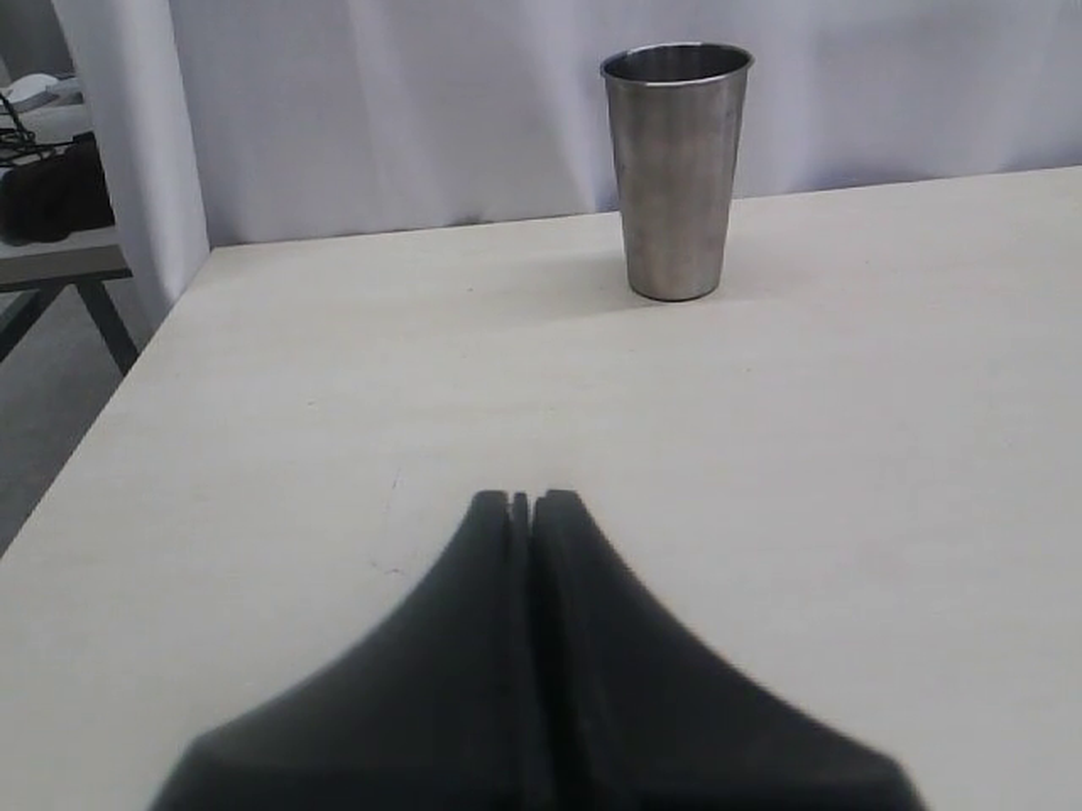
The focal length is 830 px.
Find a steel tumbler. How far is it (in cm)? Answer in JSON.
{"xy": [678, 169], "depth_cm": 50.7}
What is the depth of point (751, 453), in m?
0.43
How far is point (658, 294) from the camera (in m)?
0.56
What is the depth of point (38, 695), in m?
0.35
